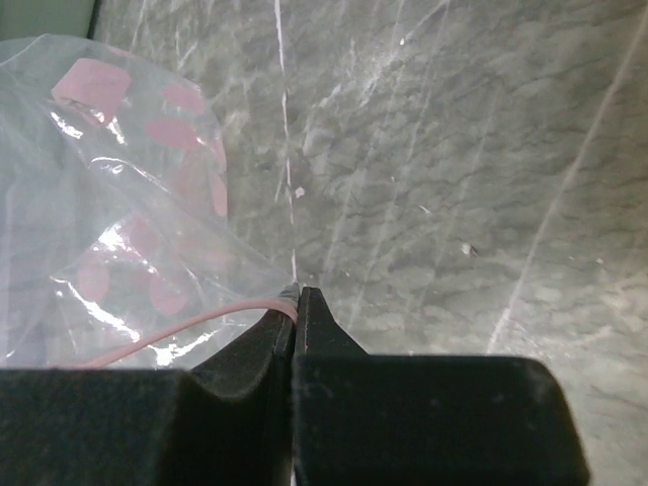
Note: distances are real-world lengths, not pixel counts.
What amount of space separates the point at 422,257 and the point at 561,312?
2.72 inches

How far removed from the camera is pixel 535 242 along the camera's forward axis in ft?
0.643

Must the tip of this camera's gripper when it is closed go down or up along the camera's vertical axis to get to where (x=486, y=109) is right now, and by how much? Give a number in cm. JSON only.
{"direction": "up", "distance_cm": 7.9}

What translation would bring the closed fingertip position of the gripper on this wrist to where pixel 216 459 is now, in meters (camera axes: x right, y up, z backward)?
(-0.004, -0.004, 0.104)

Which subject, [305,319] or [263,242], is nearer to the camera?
[305,319]

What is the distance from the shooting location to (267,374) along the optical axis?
0.252ft

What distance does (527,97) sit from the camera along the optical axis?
19.0cm

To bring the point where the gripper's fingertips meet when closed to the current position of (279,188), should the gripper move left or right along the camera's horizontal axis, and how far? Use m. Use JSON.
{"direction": "left", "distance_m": 0.022}

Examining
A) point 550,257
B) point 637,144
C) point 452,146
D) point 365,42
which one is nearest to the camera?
point 637,144

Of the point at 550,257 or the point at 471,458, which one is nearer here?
the point at 471,458

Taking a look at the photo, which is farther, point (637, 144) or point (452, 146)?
point (452, 146)

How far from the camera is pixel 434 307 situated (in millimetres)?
231

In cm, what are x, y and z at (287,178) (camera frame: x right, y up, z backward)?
(-2.4, 4.2, -28.5)

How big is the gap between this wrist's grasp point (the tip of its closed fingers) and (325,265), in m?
0.126

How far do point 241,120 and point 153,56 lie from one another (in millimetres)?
123

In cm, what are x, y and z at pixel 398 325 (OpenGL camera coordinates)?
(4.2, -4.6, -24.7)

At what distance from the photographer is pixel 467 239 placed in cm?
21.5

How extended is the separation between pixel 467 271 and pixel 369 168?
0.077 meters

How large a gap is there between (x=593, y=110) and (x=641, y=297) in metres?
0.077

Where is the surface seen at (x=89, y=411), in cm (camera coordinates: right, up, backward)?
(-1.7, -1.2, -3.2)

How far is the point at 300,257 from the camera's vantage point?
28.7 centimetres

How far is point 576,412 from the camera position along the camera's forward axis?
195 millimetres

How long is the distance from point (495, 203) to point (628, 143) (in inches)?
2.18

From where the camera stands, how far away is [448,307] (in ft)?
0.744

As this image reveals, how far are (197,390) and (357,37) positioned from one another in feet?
0.777

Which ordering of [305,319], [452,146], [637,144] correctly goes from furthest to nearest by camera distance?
1. [452,146]
2. [637,144]
3. [305,319]

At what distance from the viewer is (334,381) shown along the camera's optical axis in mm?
33
